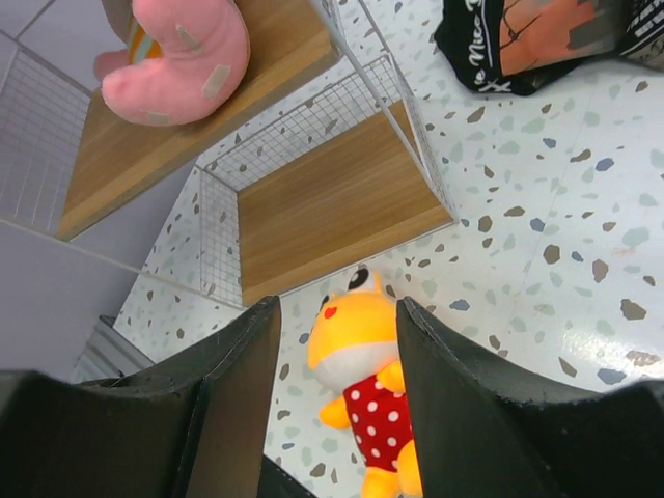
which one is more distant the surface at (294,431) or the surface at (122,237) The surface at (122,237).
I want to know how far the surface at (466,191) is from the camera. 444 mm.
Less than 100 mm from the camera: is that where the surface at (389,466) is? No.
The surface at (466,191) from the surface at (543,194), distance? 77 mm.
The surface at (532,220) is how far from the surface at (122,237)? 650 mm.
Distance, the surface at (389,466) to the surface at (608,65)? 441 mm.
